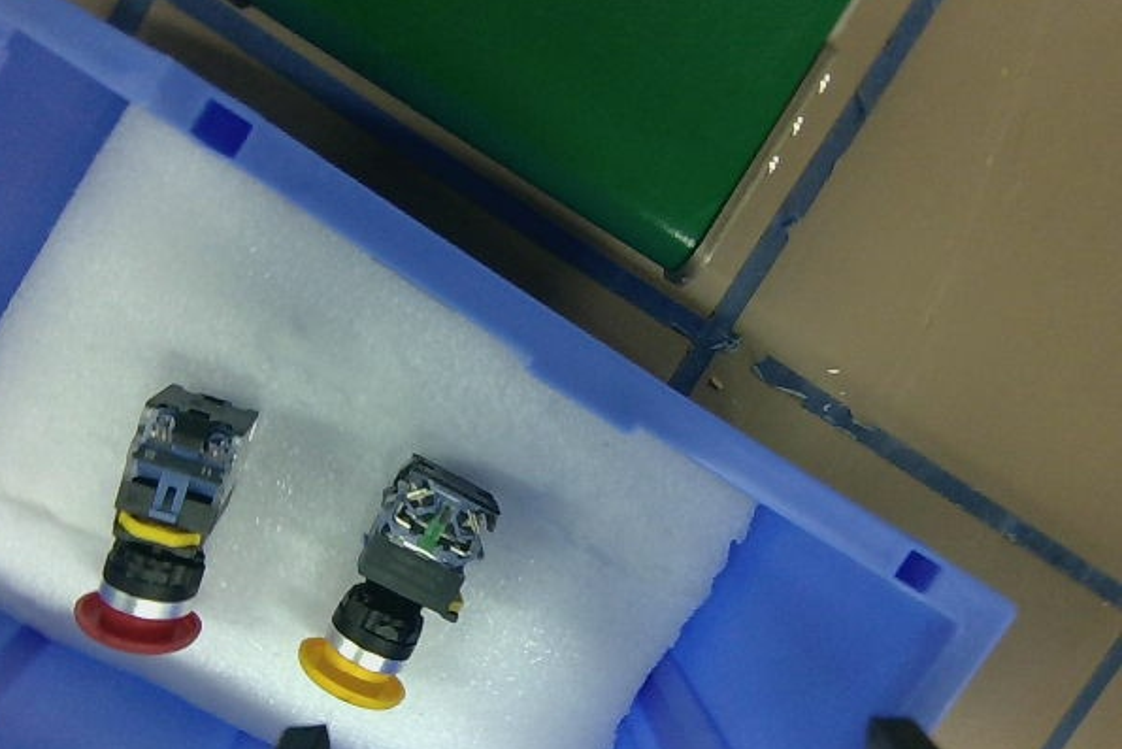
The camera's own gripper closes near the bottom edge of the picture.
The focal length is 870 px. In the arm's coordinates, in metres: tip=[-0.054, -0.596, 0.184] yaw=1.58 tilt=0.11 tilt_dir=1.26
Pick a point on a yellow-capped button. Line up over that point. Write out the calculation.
Yellow-capped button: pixel (402, 578)
Spot straight below the gripper: (517, 529)
Offset right in the image ≈ -0.039 m
Offset up in the image ≈ -0.008 m
Image right, in the arm's axes = (cos(yaw), sin(yaw)) = (cos(1.58), sin(1.58)) = (-0.009, 1.000)
Image up, in the arm's axes = (-sin(yaw), cos(yaw)) = (-1.000, -0.009)
Move = offset right × image right + offset up × image up = -0.039 × (-0.009, 1.000) + (-0.008) × (-1.000, -0.009) = (0.008, -0.039) m
Target = tip + move = (-0.054, -0.596) + (0.008, -0.039) = (-0.046, -0.635) m
Length of the move = √(0.008² + (-0.039)²) = 0.040 m
Lined up before moving (within 0.02 m)? 0.040 ≥ 0.02, so no
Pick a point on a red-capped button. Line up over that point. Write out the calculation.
Red-capped button: pixel (166, 521)
Spot straight below the gripper: (517, 529)
Offset right in the image ≈ -0.109 m
Offset up in the image ≈ 0.016 m
Image right, in the arm's axes = (cos(yaw), sin(yaw)) = (cos(1.58), sin(1.58)) = (-0.009, 1.000)
Image up, in the arm's axes = (-sin(yaw), cos(yaw)) = (-1.000, -0.009)
Move = offset right × image right + offset up × image up = -0.109 × (-0.009, 1.000) + 0.016 × (-1.000, -0.009) = (-0.015, -0.109) m
Target = tip + move = (-0.054, -0.596) + (-0.015, -0.109) = (-0.069, -0.705) m
Length of the move = √((-0.015)² + (-0.109)²) = 0.110 m
Lined up before moving (within 0.02 m)? 0.110 ≥ 0.02, so no
